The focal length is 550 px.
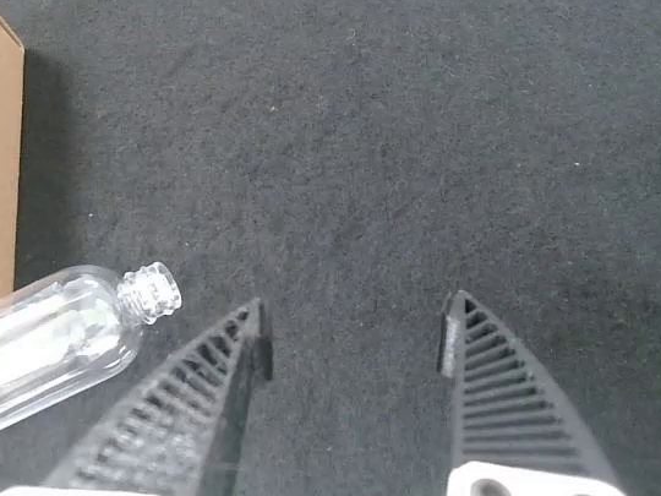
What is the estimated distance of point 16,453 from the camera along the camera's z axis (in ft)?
0.680

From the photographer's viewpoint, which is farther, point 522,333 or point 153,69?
point 153,69

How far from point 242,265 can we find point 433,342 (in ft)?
0.265

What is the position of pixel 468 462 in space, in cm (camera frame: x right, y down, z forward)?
(2.2, 3.4, 8.9)

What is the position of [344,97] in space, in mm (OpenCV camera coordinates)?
(6, -67, 249)

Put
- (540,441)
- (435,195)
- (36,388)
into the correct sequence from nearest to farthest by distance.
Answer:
(540,441) → (36,388) → (435,195)

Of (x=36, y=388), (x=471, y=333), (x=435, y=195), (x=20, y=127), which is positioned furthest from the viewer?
(x=20, y=127)

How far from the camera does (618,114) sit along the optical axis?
0.225 m

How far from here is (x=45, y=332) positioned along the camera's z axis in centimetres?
18.8

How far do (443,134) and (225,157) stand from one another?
3.74 inches

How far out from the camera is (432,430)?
0.619ft

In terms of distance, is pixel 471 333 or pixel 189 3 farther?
pixel 189 3

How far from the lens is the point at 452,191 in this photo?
22.2 cm

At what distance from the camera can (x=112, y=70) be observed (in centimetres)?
27.8

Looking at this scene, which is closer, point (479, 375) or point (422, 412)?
point (479, 375)

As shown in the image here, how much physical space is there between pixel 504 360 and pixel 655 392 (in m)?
0.106

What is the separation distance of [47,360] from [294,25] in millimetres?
186

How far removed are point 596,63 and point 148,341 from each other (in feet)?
0.709

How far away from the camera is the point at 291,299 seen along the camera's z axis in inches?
8.44

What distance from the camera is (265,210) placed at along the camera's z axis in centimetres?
23.2

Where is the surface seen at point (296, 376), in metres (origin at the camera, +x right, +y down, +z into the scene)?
(-0.012, 0.047, 0.202)

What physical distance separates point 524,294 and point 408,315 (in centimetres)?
4.2

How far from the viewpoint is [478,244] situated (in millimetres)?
212
